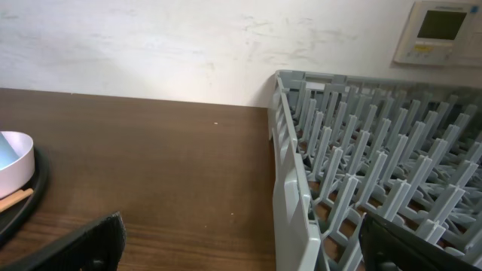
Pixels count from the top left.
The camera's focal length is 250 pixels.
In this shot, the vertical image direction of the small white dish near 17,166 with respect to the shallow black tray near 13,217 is up.
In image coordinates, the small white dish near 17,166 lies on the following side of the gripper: left.
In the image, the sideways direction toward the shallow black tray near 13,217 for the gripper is left.
